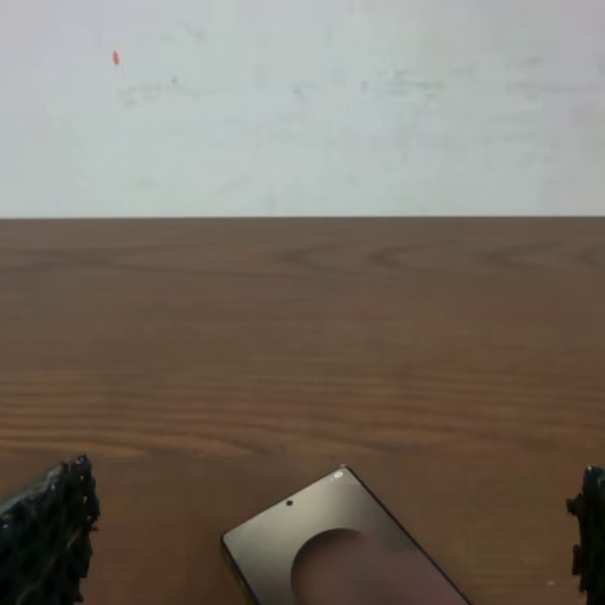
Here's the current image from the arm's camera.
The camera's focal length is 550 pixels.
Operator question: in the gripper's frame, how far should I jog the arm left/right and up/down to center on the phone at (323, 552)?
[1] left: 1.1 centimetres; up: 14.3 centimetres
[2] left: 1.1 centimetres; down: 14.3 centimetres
2
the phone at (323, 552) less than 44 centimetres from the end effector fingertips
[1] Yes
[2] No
1
